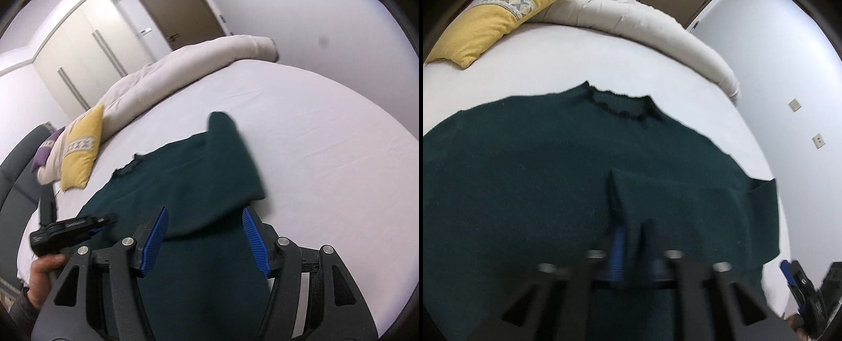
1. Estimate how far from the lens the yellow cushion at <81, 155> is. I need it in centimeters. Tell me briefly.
Roughly 59.5 cm from the viewpoint.
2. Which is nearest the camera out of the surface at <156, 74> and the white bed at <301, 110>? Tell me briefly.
Should be the white bed at <301, 110>.
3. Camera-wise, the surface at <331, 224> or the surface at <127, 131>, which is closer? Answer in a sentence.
The surface at <331, 224> is in front.
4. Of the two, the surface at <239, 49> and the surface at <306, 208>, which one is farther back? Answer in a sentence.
The surface at <239, 49> is the more distant one.
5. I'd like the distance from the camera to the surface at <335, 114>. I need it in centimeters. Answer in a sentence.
That's 20.7 cm.
